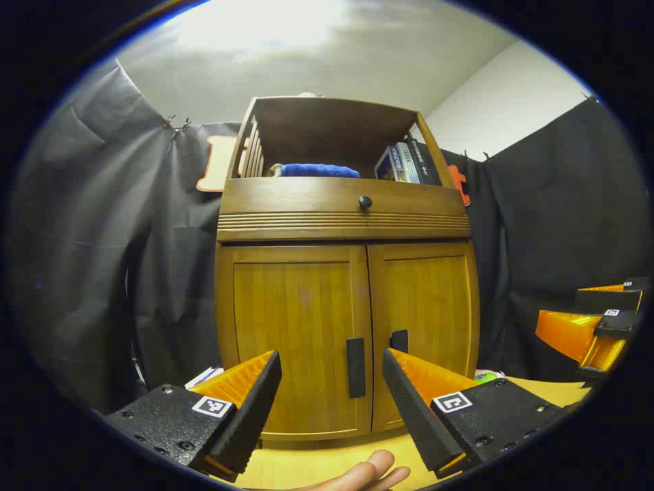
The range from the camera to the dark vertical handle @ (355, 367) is 31.5cm.
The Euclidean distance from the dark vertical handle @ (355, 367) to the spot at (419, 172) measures 59.7cm.
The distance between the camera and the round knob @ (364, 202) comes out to 39.0cm.
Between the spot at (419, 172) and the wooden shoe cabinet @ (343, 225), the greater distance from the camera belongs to the spot at (419, 172).
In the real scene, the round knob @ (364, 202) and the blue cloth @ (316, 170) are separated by 14.2cm, point to point.
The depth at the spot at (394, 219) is 41.2cm.
